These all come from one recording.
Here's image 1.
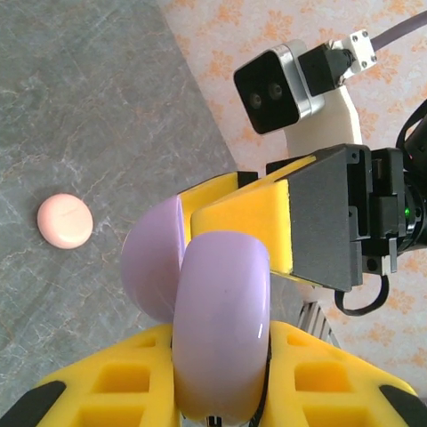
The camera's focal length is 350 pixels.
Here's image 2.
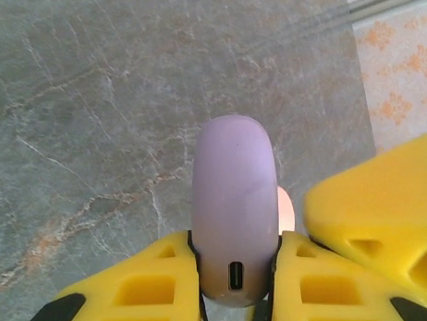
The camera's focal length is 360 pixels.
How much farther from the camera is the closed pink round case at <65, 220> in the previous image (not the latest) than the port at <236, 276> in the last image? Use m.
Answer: 0.220
